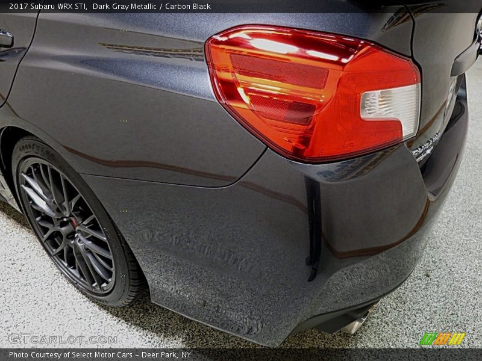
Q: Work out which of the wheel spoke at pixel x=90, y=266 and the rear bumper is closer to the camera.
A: The rear bumper is closer to the camera.
